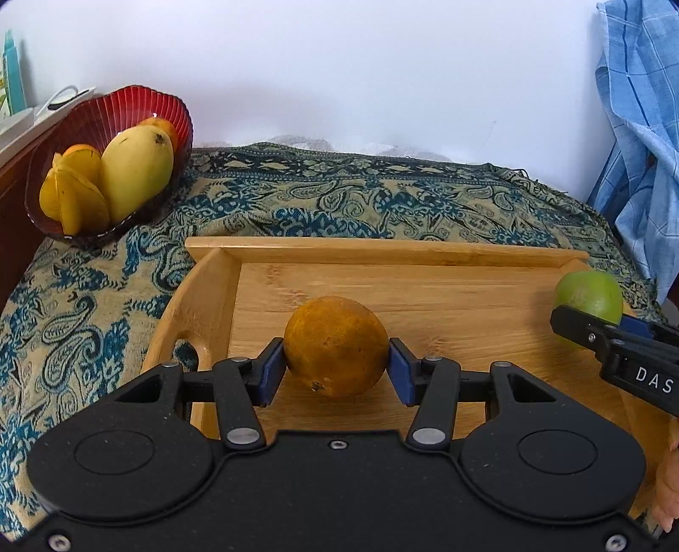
Is the distance from the camera to pixel (513, 229) greater than the distance to pixel (247, 402)? (Y/N)
Y
Please compute the straight-line distance between pixel (164, 36) and pixel (246, 339). A rough figure will do.
about 0.47 metres
Find the distance between pixel (239, 137) and pixel (513, 229). A rough figure will do.
about 0.42 metres
Distance of pixel (178, 160) from the lens? A rough figure will do.
about 0.28 metres
